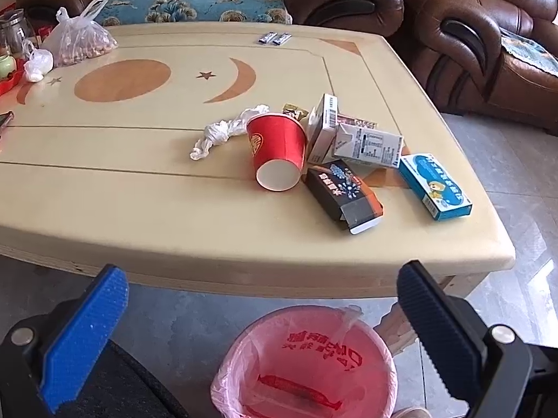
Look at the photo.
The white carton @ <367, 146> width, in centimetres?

4.5cm

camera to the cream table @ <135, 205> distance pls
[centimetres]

37.8cm

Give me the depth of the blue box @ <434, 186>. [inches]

15.4in

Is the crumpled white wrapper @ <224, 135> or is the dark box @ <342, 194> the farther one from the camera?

the crumpled white wrapper

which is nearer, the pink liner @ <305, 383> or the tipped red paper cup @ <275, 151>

the tipped red paper cup

